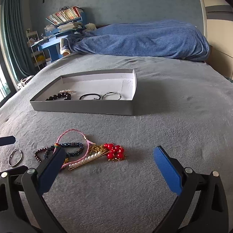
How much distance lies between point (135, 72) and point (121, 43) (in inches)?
26.02

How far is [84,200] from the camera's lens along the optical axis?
0.347 feet

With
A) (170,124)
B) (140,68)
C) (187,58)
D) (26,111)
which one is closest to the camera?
(170,124)

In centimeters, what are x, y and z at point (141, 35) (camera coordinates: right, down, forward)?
(23.3, -70.0, 74.8)

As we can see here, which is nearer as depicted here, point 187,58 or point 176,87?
point 176,87

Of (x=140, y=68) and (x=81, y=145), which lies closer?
(x=81, y=145)

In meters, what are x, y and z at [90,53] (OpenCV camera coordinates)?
(-0.236, -0.591, 0.892)

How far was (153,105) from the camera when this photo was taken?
24.6cm

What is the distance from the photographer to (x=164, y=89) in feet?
0.991

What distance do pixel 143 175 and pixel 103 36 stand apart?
1.097 metres

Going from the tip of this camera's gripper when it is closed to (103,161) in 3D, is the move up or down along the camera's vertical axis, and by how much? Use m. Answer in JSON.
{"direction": "down", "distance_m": 0.029}

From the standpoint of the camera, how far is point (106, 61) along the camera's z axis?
59.1cm

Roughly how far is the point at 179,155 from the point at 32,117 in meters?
0.357

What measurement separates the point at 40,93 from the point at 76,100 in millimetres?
189

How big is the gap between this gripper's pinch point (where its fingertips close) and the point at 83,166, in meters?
0.056

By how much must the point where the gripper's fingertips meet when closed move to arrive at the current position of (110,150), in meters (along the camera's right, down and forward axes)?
(-0.001, 0.011, 0.025)

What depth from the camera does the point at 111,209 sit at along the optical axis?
0.097 m

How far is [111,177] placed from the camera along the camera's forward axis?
0.133 meters

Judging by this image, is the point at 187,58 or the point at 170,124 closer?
the point at 170,124

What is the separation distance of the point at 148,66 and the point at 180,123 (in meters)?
0.397

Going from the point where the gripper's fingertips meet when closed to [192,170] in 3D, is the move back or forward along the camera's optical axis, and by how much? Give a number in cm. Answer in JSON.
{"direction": "back", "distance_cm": 6.5}

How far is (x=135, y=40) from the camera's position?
738mm

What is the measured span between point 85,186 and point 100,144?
73mm

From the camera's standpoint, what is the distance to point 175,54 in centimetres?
65.5

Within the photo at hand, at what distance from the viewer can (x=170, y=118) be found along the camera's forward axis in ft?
0.682

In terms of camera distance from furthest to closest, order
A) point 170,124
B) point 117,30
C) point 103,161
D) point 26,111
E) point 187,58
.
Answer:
point 117,30 > point 187,58 > point 26,111 > point 170,124 > point 103,161

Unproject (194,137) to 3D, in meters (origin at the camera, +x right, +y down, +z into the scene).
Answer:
(0.145, 0.039, 0.166)
